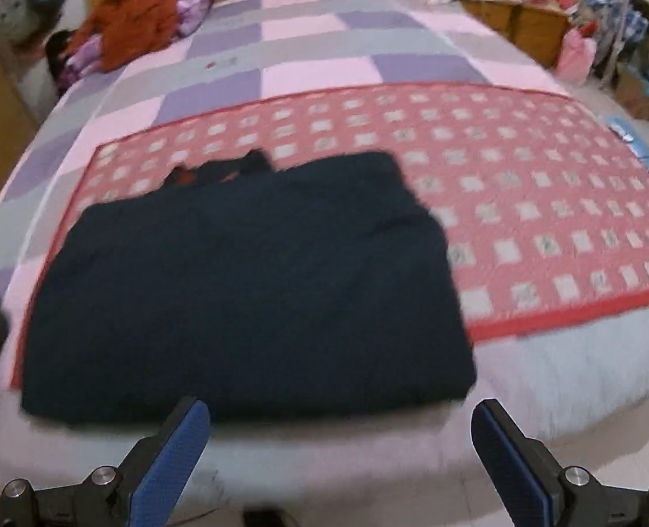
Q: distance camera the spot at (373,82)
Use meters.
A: approximately 0.863 m
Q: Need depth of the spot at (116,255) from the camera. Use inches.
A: approximately 17.9 in
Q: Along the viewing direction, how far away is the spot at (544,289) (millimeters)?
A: approximately 459 mm
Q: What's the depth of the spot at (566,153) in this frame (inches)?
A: approximately 26.0 in
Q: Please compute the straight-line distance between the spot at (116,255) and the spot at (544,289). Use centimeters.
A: approximately 63.5 cm
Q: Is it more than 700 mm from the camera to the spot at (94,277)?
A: no
